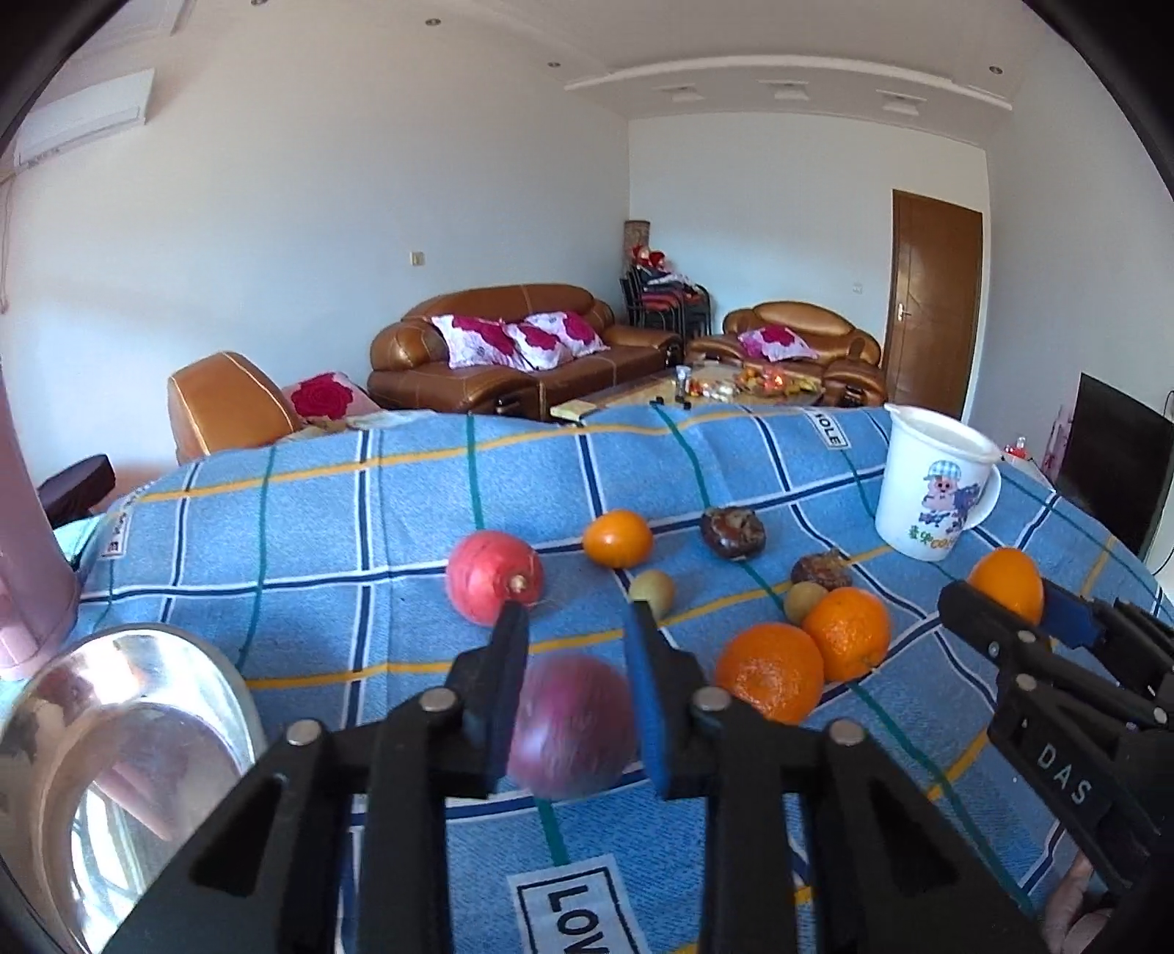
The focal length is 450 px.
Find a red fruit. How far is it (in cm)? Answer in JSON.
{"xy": [492, 577], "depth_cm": 20.8}
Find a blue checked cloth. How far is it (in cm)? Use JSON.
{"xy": [331, 558], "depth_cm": 25.7}
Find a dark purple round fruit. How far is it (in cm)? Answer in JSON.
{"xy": [573, 727], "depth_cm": 11.5}
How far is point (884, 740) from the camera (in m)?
0.14
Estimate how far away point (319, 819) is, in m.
0.05
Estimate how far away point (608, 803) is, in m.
0.14
